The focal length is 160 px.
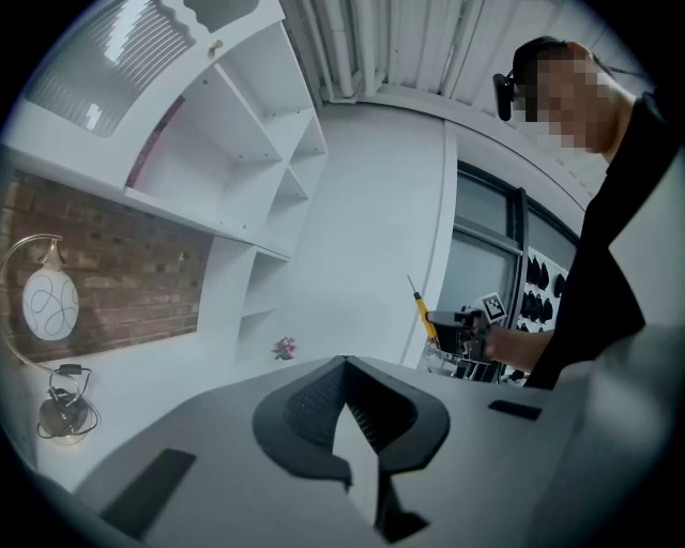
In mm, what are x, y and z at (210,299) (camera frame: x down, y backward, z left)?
(107, -530, 527)

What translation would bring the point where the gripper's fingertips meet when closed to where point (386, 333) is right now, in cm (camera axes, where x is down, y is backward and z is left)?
(30.5, -78.4, -24.9)

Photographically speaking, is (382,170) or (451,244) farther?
(451,244)

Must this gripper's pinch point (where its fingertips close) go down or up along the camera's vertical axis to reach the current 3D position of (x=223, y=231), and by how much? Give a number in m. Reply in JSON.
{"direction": "up", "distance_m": 0.165}

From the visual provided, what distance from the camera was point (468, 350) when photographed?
29.1 centimetres

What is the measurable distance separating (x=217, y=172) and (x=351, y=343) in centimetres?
106.8

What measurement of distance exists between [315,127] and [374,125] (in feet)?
2.396

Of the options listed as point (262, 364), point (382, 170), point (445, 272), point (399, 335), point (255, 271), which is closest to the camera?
point (262, 364)

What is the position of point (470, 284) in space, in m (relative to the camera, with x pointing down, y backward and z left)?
(0.101, -1.166, -1.087)

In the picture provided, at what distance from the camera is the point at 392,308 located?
0.901 metres

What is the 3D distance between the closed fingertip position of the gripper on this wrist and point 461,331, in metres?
0.340

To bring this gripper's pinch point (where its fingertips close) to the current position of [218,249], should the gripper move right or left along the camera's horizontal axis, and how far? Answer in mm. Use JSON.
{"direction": "left", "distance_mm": 496}

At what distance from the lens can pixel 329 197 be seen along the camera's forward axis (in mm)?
1002

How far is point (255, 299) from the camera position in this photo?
773 mm

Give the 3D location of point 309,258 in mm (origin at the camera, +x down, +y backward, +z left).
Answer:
(-86, -980, 205)

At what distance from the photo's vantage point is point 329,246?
3.184ft

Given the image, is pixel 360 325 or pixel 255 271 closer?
pixel 255 271

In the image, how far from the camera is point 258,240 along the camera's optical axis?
528 millimetres

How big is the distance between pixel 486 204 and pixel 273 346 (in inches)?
89.49

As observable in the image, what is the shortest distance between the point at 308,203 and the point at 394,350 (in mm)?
968

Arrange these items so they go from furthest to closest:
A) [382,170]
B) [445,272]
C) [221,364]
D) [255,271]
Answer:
[445,272], [382,170], [255,271], [221,364]

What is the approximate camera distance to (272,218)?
81.9cm

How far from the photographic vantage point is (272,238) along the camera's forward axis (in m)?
0.811

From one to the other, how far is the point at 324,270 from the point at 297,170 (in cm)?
61.8

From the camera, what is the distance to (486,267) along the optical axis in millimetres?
1156

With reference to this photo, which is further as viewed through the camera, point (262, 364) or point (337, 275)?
point (337, 275)

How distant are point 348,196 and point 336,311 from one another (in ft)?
2.405
